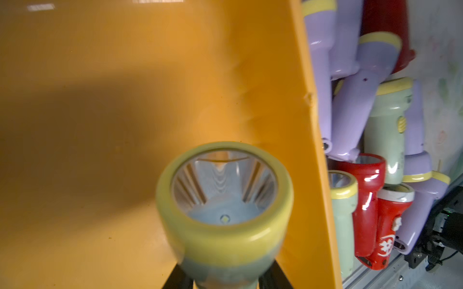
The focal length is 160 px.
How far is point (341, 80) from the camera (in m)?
0.178
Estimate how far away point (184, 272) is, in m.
0.071
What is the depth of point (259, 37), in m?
0.109
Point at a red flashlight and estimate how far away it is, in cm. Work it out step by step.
Pixel: (396, 196)
Opposite edges: (367, 266), (400, 183)
Size in pixels = √((400 - 367)² + (266 - 183)²) = 89 px
Actual size ≈ 11.6 cm
Distance = focal length · actual size / size in pixels = 160 · 11.6 / 89 = 20.9 cm
